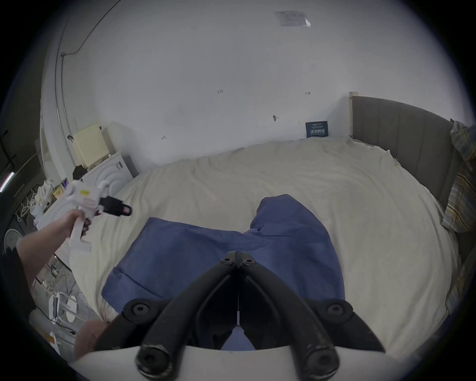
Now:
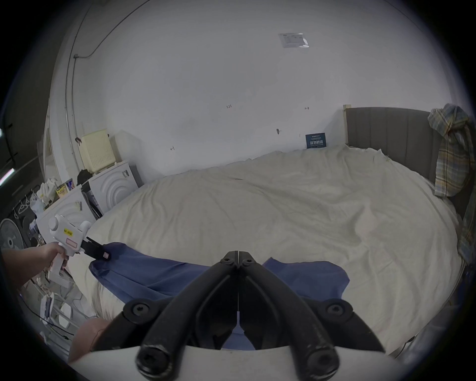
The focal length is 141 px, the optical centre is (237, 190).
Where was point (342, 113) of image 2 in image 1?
[347, 101]
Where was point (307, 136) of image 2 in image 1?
[307, 124]
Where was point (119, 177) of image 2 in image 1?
[113, 169]
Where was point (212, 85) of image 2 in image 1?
[201, 69]
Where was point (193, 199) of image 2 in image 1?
[177, 200]
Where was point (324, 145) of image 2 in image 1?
[326, 134]
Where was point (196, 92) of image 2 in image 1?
[185, 77]
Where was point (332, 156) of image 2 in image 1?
[334, 151]
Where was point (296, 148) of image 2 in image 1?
[293, 139]
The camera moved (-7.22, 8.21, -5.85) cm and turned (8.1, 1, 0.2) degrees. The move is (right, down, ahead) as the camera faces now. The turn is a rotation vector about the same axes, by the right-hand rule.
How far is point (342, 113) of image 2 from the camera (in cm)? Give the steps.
Same point in image 1: (347, 101)
Lens distortion: too large to triangulate
Depth: about 83.4 cm
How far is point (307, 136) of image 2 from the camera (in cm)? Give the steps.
Same point in image 1: (307, 124)
Lens distortion: too large to triangulate
Depth: about 99.4 cm
